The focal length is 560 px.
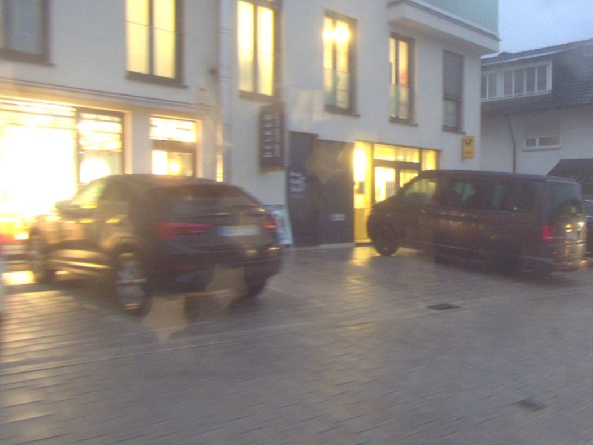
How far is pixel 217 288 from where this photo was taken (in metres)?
6.42

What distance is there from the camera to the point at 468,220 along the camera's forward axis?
1078cm

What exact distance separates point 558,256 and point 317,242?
5.83 meters

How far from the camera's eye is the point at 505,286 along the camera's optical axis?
9.22m

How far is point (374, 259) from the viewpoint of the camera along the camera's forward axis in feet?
37.2

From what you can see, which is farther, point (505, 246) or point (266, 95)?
point (266, 95)

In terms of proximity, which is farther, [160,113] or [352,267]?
[160,113]

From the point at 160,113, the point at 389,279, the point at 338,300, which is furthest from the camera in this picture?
the point at 160,113

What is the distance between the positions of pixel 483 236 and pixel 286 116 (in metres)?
4.74

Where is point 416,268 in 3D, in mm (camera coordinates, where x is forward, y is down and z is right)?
(10432, 839, 2273)

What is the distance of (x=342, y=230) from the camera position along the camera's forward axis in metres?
14.4

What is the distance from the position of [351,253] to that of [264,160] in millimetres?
2763

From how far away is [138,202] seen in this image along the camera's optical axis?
21.1ft

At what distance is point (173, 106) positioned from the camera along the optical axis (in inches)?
435

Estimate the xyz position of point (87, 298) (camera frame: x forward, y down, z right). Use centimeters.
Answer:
(709, 89, -253)

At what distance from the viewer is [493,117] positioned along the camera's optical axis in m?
29.1

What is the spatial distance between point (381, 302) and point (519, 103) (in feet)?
76.9

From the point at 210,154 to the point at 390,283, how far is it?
5.05 metres

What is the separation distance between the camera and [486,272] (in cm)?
1054

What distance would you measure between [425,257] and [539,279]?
2.49 meters

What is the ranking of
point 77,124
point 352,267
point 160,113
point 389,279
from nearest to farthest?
point 389,279
point 352,267
point 160,113
point 77,124

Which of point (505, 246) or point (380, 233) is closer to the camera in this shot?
point (505, 246)

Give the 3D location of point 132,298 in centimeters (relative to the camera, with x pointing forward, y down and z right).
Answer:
(655, 83, -184)
